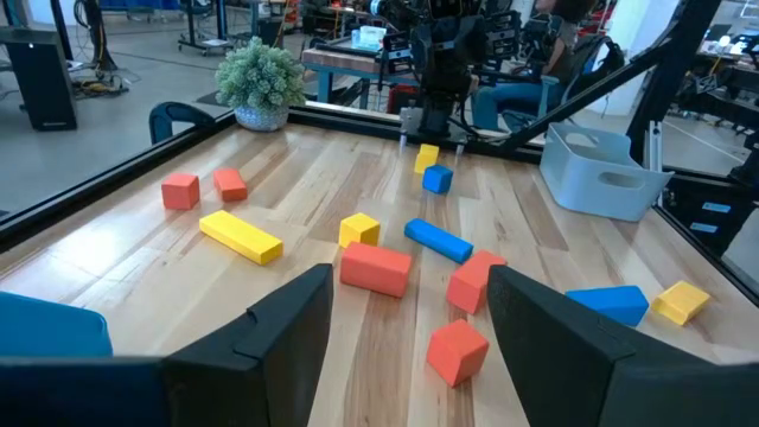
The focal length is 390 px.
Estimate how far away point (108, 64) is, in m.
3.569
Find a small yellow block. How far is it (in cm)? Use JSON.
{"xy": [678, 304], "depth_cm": 37.2}
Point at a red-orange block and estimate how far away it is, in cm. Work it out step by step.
Location: (457, 350)
Endpoints: (438, 330), (476, 372)
Apparent size = √((476 − 438)² + (372 − 330)²) = 57 px
Physical size ≈ 4.2 cm
Distance from the camera = focal length × physical size ÷ apparent size = 390 × 4.2 ÷ 57 = 28.7 cm
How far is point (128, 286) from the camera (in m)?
0.319
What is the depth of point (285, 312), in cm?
7.4
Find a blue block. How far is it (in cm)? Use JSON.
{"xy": [420, 231], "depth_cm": 43.3}
